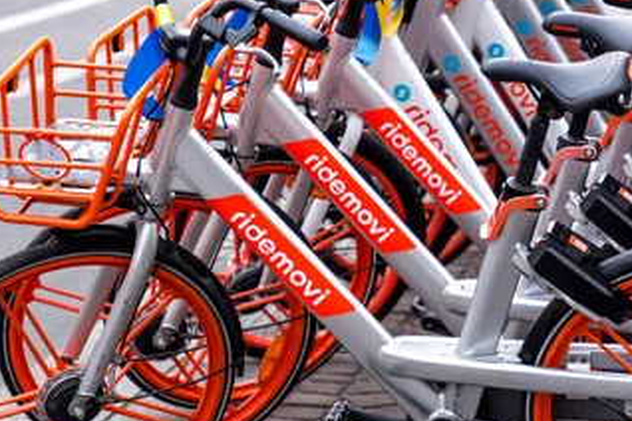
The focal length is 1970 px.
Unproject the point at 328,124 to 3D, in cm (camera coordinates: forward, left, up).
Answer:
(566, -4, 25)

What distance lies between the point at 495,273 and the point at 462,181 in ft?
3.33

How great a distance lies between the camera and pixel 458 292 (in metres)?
5.24

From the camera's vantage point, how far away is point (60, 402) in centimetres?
491

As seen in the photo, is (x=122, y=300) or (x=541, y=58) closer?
(x=122, y=300)

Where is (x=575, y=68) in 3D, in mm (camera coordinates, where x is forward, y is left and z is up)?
(4609, -608, 334)

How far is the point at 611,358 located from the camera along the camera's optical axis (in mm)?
4709

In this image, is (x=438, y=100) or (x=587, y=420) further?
(x=438, y=100)

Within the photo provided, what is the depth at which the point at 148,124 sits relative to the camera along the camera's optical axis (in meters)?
4.93

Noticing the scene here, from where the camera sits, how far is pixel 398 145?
563 centimetres

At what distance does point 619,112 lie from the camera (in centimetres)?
464

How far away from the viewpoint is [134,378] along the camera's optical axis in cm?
545

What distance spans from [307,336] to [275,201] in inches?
19.1

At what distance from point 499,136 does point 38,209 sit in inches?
102

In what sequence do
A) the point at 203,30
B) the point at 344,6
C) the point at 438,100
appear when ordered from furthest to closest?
the point at 438,100, the point at 344,6, the point at 203,30

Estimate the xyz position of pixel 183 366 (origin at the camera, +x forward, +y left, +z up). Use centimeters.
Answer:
(532, 35, -42)

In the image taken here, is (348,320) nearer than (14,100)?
Yes

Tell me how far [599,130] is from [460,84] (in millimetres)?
786

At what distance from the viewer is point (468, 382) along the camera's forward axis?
4.75 metres

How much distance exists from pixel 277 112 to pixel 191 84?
48 cm

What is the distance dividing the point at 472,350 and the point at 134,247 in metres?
0.86

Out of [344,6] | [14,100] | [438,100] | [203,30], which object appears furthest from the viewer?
[14,100]

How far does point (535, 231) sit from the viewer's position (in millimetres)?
4938
